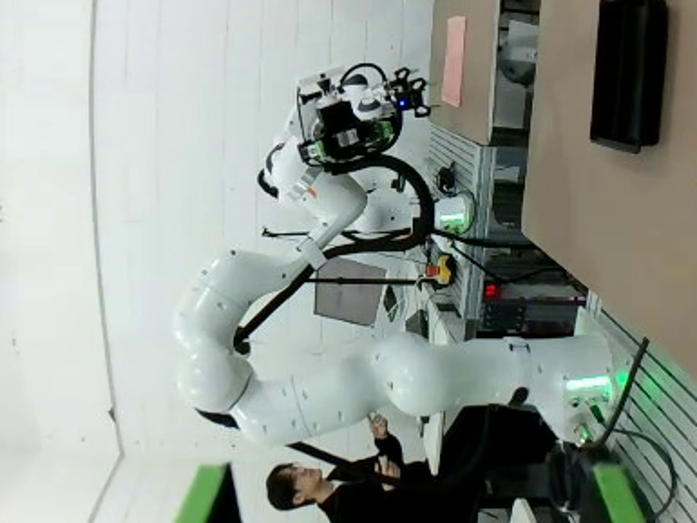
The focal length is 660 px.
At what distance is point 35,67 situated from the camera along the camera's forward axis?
3.204 meters

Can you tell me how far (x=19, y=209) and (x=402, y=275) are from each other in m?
2.177

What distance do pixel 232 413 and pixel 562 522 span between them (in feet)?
2.274

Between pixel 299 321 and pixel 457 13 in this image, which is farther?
pixel 299 321

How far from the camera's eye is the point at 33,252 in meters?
3.395

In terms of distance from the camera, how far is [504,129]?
280.9 centimetres

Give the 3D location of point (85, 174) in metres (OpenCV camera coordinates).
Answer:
(-1.442, -0.484, 3.350)

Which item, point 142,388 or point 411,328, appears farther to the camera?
point 142,388

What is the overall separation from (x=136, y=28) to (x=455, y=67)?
184.4 centimetres

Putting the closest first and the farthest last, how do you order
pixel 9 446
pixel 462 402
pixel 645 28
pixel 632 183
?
pixel 645 28 → pixel 632 183 → pixel 462 402 → pixel 9 446

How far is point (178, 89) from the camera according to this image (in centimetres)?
332.5

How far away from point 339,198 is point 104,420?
10.214ft

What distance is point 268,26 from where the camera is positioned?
3.313 m

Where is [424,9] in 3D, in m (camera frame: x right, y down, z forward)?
(0.399, -1.389, 3.377)

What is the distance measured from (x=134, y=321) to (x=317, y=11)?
1.980 metres

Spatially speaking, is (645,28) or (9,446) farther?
(9,446)

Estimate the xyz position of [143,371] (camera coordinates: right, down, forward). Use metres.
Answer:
(-1.193, 0.626, 3.605)

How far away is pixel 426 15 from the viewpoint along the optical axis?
338.7cm

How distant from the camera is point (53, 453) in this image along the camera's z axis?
3561mm

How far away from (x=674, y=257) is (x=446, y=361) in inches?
17.99

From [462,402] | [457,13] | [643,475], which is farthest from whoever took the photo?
[457,13]

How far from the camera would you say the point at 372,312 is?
11.044 feet

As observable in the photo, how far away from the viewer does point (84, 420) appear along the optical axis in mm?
3609
